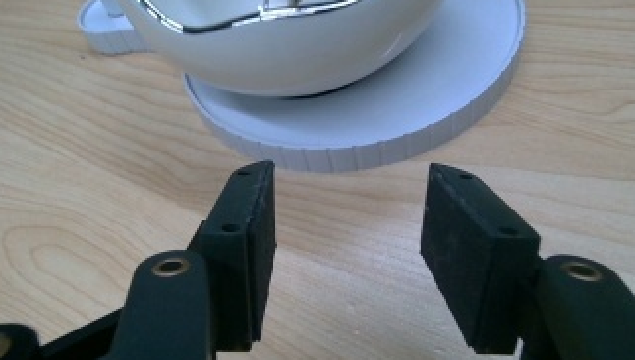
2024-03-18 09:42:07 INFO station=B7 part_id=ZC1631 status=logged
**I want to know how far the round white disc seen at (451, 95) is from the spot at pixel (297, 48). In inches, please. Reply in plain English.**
~2.8 inches

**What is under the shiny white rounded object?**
A round, pale disc-shaped base

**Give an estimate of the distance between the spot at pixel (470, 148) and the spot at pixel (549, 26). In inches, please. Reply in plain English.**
I get 3.3 inches.

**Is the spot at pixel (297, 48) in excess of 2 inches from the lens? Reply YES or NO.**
YES.

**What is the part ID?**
The part ID is ZC1631

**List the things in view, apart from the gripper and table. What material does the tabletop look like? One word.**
Wood

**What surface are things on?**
They are on a light wood-grain tabletop.

